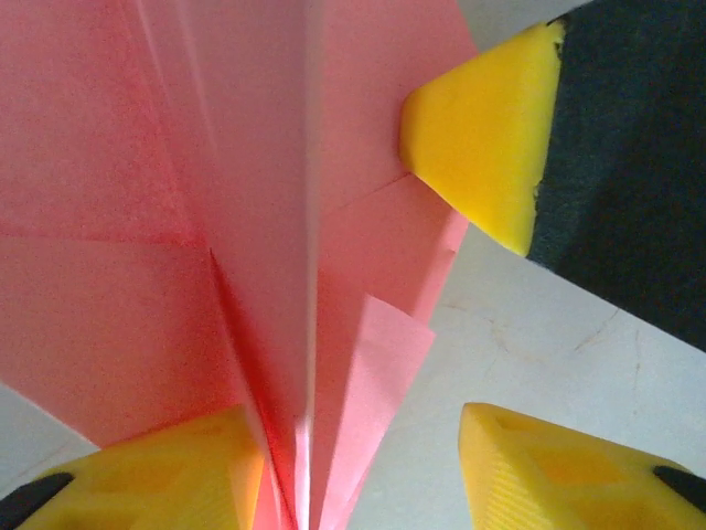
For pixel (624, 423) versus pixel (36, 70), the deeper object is pixel (624, 423).
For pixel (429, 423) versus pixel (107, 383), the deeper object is pixel (429, 423).
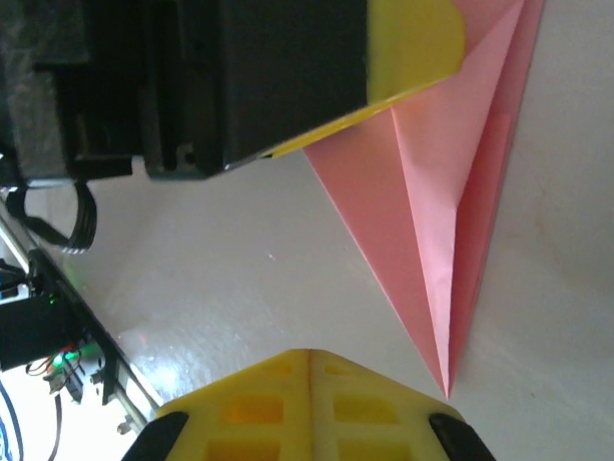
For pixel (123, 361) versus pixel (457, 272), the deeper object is pixel (123, 361).
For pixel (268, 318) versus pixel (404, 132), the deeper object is pixel (268, 318).
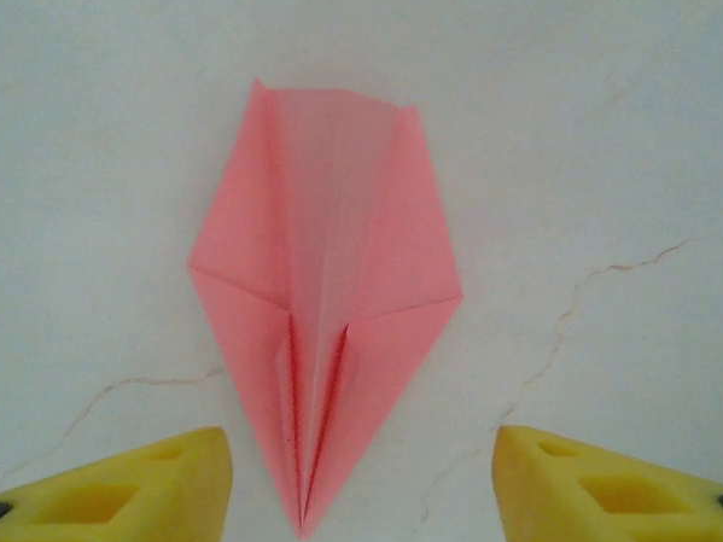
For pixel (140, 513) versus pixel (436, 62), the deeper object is pixel (436, 62).
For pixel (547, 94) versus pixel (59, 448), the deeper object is pixel (547, 94).
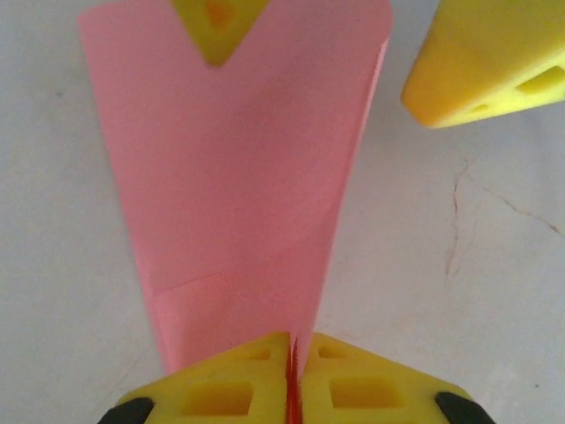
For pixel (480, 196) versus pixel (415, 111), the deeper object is pixel (480, 196).
